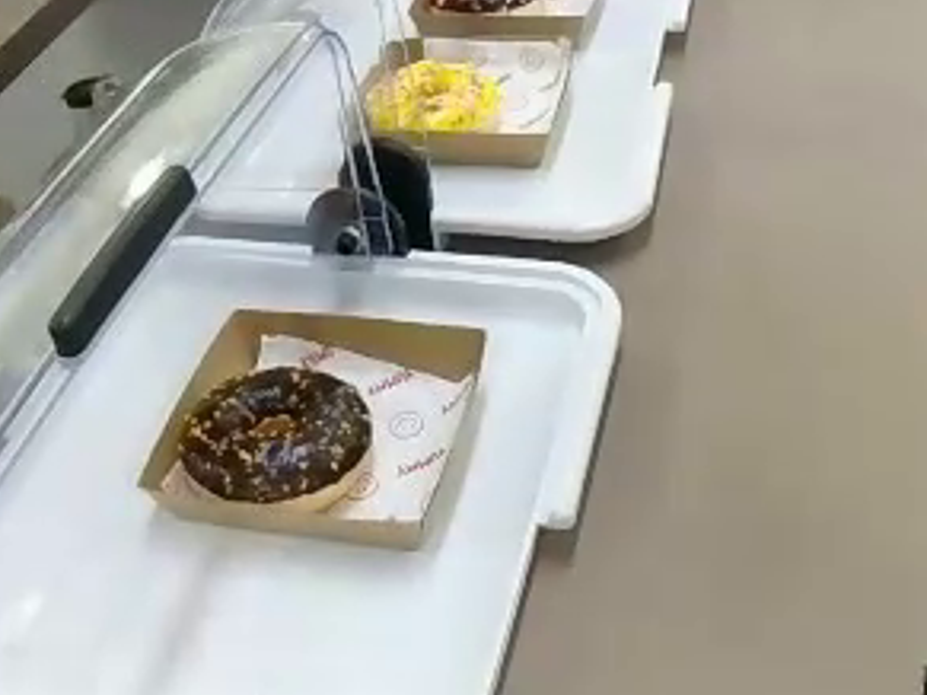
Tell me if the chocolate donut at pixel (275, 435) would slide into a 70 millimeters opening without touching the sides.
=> No
